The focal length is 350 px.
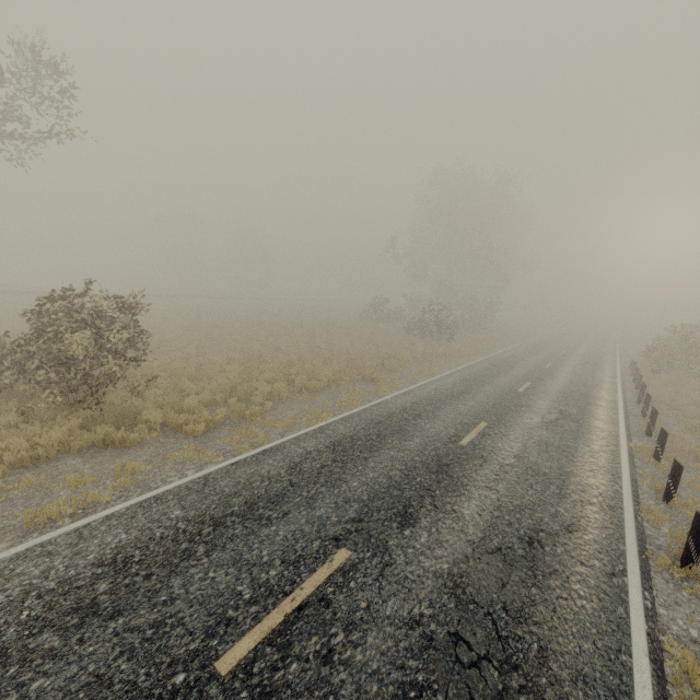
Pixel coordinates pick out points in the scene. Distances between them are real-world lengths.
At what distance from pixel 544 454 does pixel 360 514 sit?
235 inches

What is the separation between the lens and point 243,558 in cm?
508

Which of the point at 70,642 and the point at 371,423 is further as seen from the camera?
the point at 371,423

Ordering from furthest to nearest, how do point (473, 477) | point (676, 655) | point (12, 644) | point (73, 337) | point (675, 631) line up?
point (73, 337), point (473, 477), point (675, 631), point (676, 655), point (12, 644)

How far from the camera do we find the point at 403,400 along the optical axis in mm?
12945

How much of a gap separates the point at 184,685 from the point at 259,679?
0.73m

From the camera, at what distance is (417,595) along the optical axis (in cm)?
473

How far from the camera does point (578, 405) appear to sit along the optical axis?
14.3 meters

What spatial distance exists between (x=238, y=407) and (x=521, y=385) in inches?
507

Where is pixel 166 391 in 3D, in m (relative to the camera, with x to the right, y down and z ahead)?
(-6.56, 1.47, 12.52)

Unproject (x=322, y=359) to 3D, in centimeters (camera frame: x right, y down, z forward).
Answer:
(-139, 46, 1742)

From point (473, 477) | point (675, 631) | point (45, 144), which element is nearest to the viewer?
point (675, 631)

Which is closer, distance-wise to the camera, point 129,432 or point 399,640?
point 399,640

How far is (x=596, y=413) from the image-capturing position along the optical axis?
13469 mm

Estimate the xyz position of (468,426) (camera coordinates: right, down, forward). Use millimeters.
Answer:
(3685, 2360, 10867)

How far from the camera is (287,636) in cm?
403

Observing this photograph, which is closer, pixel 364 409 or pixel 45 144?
pixel 364 409

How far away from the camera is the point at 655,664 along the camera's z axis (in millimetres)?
4277

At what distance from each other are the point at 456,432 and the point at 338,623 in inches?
273
